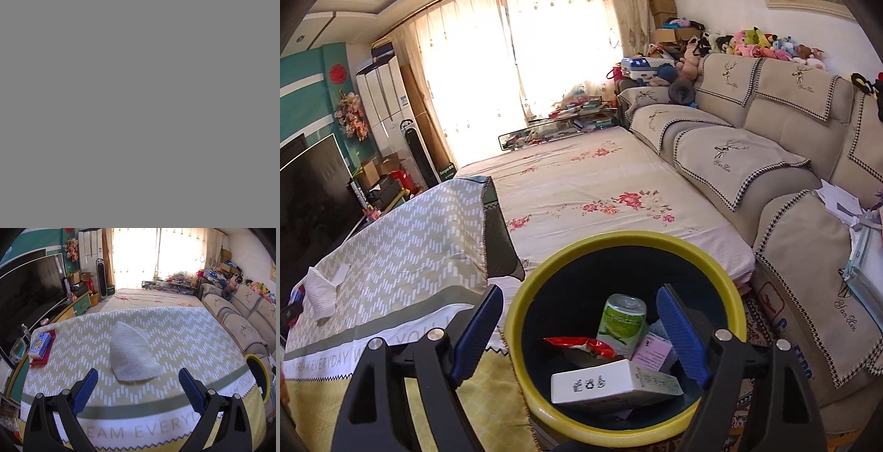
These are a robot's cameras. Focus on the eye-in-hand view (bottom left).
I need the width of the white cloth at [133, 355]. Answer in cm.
6.8 centimeters.
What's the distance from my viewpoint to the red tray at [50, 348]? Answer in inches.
8.2 inches.
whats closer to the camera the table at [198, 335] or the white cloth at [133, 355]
The white cloth.
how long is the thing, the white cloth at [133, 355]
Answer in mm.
103 millimeters.
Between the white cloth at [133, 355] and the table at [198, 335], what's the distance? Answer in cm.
19.6 centimeters.
